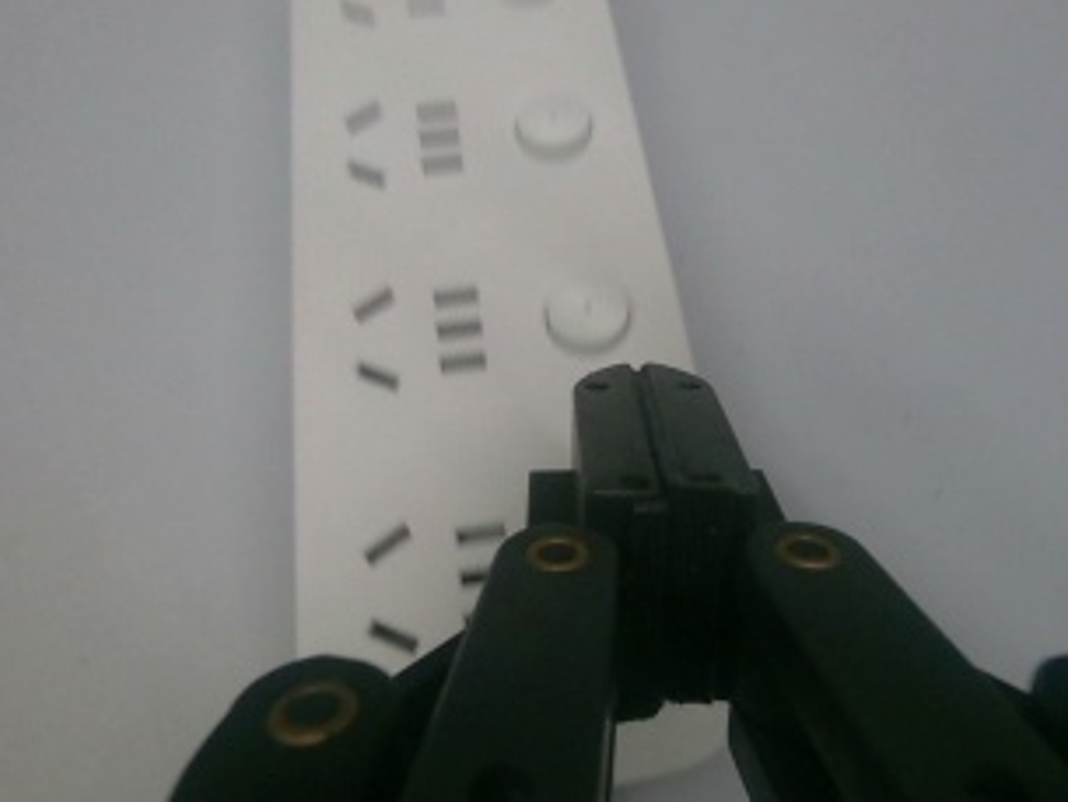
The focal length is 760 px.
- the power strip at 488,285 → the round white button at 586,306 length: 0.7 inches
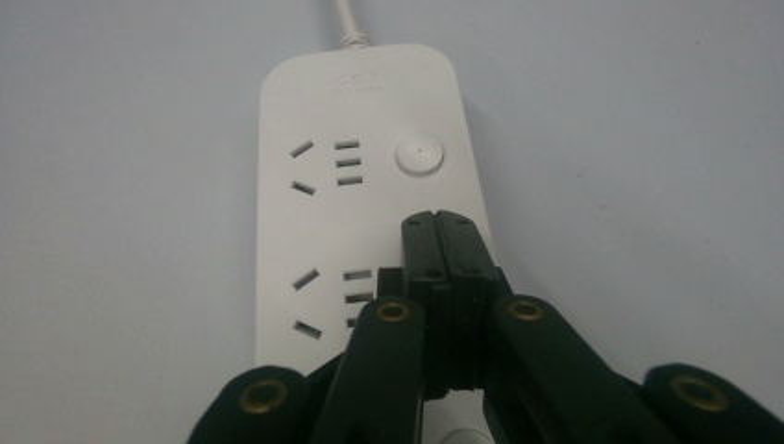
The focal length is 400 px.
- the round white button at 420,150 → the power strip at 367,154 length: 0.6 inches
